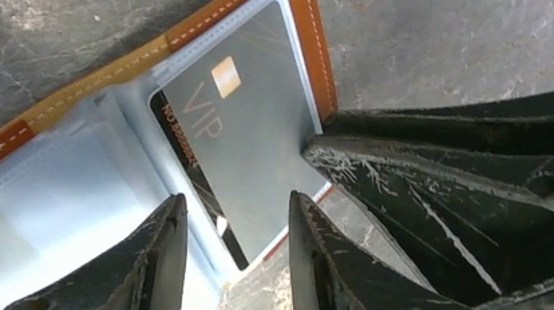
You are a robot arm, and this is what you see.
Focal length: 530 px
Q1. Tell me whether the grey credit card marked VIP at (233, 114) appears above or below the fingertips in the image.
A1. Above.

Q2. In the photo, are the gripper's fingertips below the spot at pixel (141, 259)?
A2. No.

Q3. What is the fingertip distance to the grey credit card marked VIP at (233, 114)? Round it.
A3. 3 cm.

